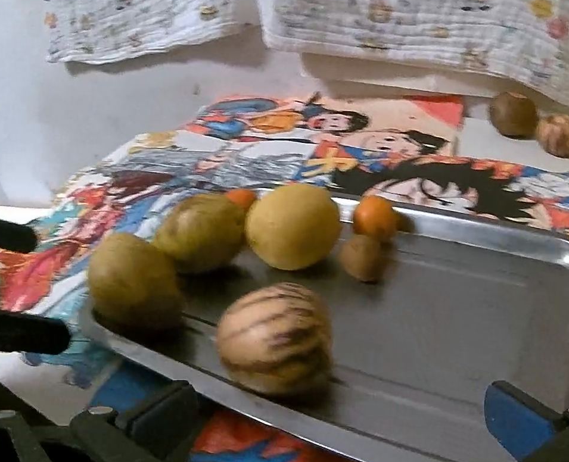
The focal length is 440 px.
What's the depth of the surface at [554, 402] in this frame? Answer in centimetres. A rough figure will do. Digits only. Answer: 17
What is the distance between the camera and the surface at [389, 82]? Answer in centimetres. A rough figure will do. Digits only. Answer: 55
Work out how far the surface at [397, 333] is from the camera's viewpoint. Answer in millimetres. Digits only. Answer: 231
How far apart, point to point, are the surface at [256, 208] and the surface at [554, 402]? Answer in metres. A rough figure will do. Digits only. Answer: 0.21
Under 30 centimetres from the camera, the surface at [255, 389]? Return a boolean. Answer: true
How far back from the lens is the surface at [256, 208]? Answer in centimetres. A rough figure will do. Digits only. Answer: 29
